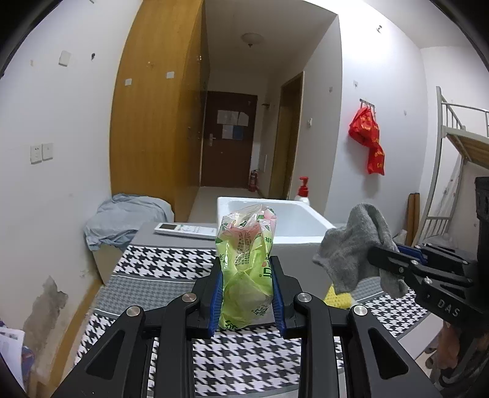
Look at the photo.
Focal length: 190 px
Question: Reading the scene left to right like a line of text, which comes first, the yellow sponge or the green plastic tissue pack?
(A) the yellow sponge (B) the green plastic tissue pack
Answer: B

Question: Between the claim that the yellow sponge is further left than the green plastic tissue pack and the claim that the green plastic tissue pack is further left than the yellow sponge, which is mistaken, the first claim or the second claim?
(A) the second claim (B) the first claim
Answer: B

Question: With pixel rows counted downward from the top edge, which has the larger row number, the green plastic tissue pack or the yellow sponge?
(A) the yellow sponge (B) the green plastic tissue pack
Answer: A

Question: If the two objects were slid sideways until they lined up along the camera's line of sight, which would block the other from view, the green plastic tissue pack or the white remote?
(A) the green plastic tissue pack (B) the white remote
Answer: A

